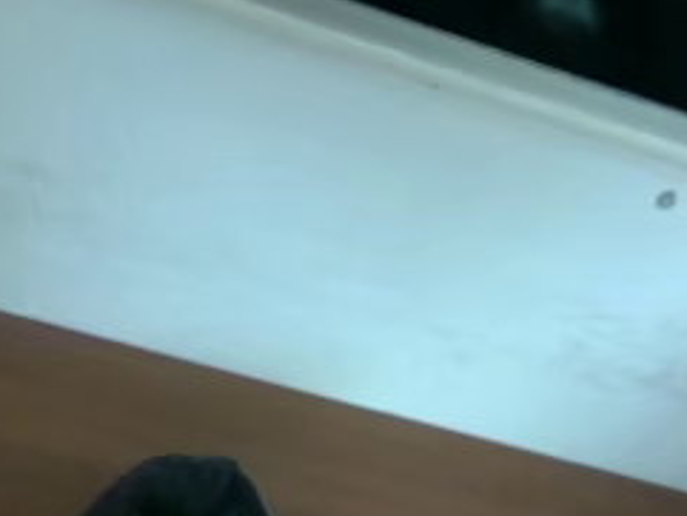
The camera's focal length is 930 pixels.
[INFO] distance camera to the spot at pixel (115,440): 0.81 m
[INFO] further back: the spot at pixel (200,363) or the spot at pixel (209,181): the spot at pixel (200,363)
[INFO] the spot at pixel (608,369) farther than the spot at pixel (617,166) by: 0.16 m
